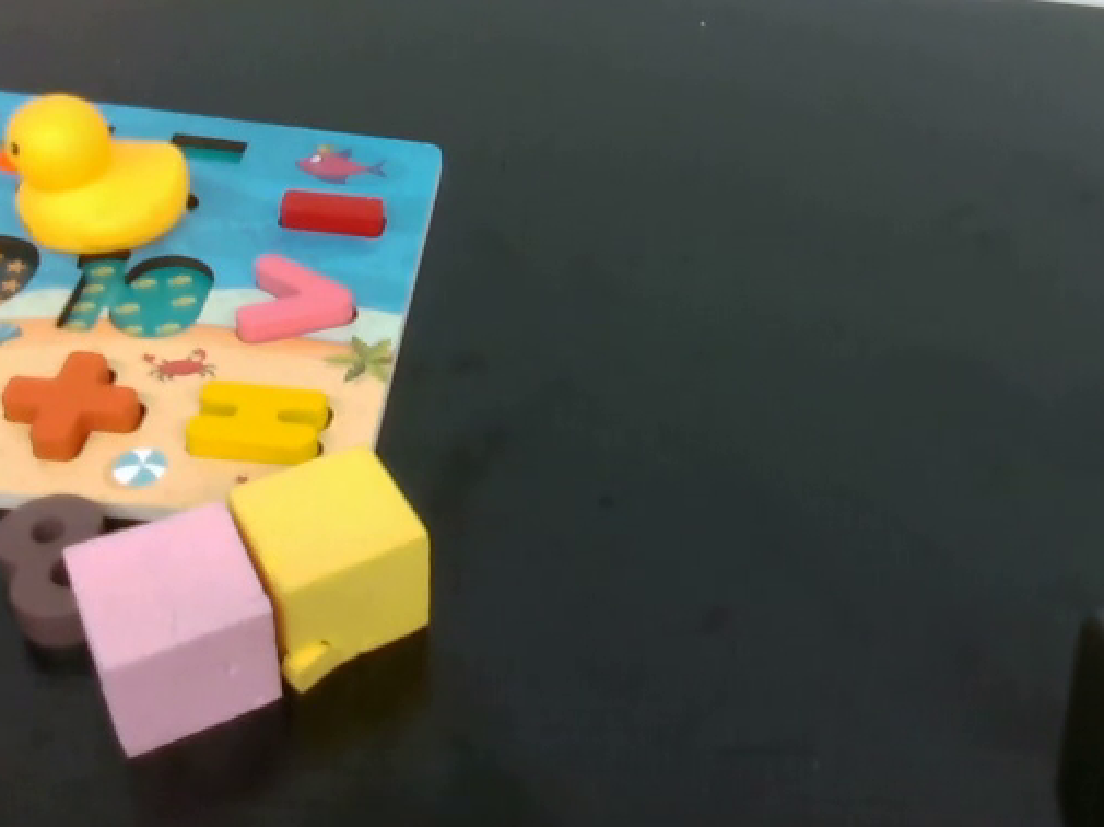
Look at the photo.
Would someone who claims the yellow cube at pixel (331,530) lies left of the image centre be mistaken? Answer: no
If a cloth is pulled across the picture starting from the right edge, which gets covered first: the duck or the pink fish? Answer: the pink fish
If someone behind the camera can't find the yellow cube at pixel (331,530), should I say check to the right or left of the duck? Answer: right
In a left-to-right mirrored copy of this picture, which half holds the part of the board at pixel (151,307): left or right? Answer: right
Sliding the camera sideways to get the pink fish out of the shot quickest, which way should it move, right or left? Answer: right
